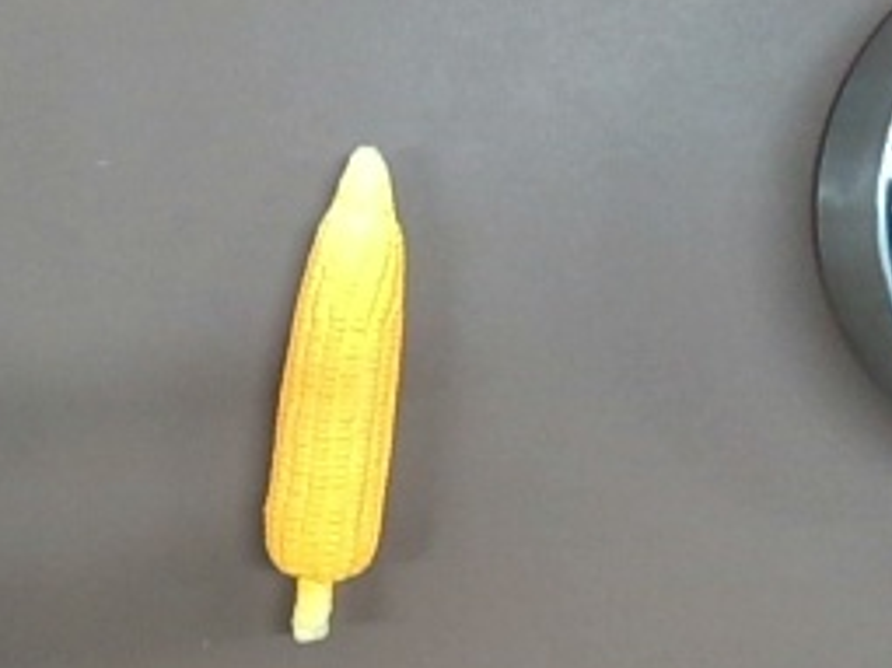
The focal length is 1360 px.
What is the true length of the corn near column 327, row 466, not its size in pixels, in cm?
Roughly 21.0 centimeters.
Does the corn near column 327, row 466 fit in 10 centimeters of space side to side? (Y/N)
Y.
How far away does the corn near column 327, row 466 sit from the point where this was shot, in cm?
Roughly 55.4 centimeters.
